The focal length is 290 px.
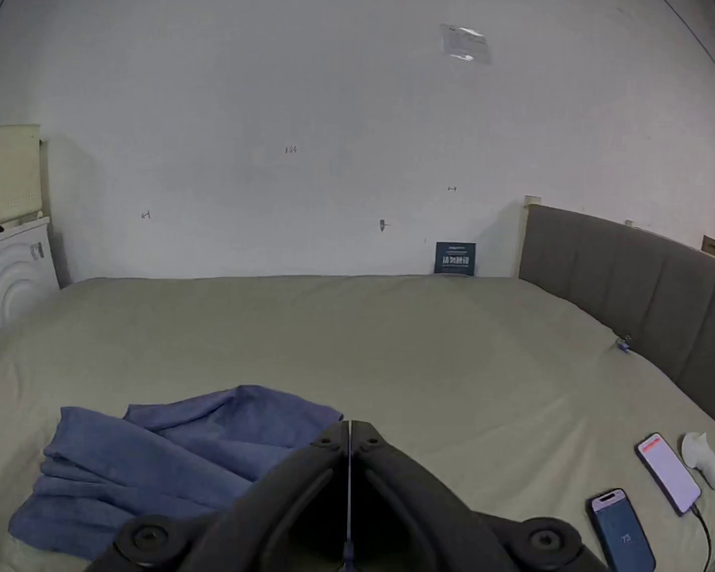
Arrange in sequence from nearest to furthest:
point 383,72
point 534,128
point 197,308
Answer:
point 197,308 < point 383,72 < point 534,128

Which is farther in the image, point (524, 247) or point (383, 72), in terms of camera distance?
point (524, 247)

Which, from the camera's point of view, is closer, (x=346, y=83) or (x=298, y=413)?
(x=298, y=413)

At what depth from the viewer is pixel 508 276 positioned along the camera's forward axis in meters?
1.165

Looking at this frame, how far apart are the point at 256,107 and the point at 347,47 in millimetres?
412

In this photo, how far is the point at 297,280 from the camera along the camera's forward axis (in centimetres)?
97.7

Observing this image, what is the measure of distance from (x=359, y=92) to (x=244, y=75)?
1.441 feet

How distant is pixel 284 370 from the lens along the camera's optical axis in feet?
1.626

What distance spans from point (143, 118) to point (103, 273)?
0.741m

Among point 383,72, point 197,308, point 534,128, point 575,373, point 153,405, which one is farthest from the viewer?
point 534,128

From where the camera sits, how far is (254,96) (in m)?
0.862

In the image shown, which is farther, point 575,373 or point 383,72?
point 383,72

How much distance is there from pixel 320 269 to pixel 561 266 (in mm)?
877

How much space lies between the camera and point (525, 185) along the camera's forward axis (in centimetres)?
104.7

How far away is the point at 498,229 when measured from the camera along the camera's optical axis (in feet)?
3.614

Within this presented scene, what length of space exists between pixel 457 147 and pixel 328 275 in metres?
0.715

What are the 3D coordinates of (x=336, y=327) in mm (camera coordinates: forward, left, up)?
(655, 48, -96)

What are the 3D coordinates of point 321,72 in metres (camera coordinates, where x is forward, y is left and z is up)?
(0.853, 0.127, 0.786)

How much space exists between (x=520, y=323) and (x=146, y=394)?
843 mm

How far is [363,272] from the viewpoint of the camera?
111.8 cm

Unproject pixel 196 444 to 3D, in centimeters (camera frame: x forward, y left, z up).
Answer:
(29.4, 21.0, -20.4)

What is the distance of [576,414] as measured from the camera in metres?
0.350

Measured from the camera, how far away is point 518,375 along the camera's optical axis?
18.33 inches
